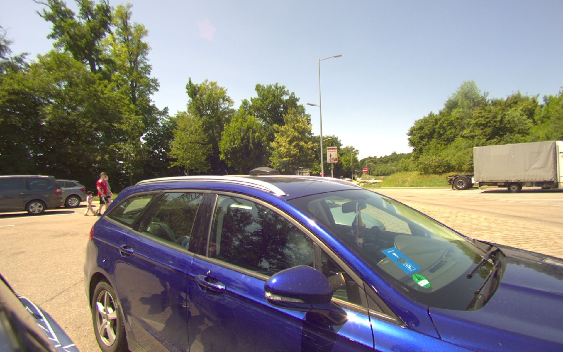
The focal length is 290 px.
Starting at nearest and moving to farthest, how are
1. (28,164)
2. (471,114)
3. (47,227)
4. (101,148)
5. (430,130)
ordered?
(47,227) < (28,164) < (101,148) < (471,114) < (430,130)

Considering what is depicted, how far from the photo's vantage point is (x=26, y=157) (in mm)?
21546

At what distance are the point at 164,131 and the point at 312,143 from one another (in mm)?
25066

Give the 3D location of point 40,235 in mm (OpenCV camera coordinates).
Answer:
(-6548, 1622, 8085)

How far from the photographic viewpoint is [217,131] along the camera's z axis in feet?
177

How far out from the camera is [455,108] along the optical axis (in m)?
52.5

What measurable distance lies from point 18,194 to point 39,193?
0.68 metres

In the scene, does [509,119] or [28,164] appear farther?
[509,119]

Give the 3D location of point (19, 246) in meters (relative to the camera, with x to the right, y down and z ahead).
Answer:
(-5.92, 1.59, 6.72)

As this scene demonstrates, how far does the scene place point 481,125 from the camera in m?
37.2

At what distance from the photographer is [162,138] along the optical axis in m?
39.5

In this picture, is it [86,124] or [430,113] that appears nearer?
[86,124]

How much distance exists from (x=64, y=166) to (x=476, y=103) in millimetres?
50962

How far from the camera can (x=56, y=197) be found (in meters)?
13.2

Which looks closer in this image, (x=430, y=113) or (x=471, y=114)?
(x=471, y=114)

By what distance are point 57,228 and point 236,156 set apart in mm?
29314

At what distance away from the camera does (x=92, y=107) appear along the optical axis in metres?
29.0

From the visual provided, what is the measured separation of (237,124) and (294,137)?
502 inches

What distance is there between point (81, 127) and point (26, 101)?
6130 millimetres

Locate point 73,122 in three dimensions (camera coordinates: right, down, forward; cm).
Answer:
(-1745, -435, 2510)

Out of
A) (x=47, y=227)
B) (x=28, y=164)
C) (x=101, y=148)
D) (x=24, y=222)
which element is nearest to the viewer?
(x=47, y=227)

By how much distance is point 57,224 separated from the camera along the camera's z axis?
33.3 feet

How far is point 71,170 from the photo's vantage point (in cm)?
2640
